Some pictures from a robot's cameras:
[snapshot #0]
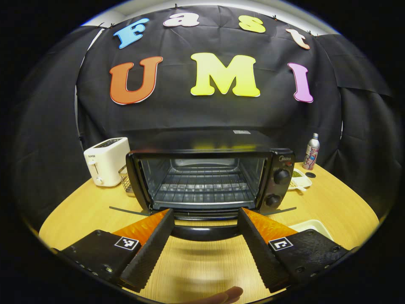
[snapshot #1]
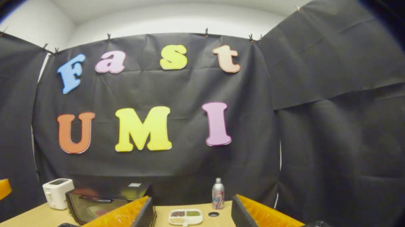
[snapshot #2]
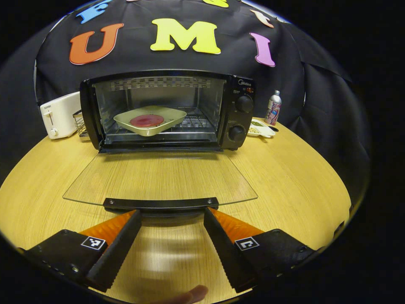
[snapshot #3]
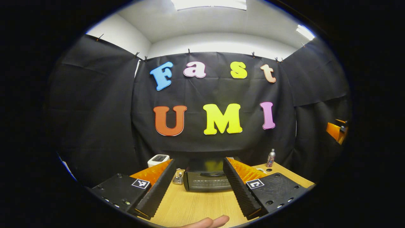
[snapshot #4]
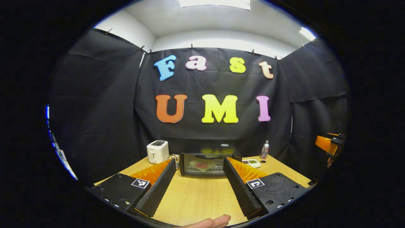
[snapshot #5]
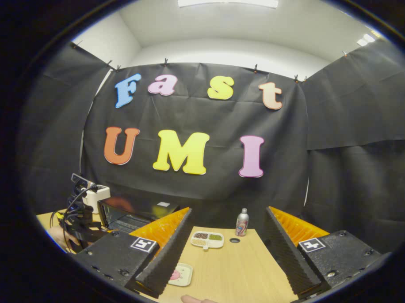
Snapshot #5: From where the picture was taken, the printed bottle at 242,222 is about 0.63 m away.
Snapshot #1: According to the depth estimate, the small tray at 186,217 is 0.57 m from the camera.
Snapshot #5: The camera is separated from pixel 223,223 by 0.81 m.
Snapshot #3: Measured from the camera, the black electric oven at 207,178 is 0.38 m away.
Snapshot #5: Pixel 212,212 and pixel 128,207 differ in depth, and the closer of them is pixel 128,207.
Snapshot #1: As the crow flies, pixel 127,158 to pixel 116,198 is 0.41 m.
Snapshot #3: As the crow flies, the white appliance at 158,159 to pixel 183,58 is 1.04 m.
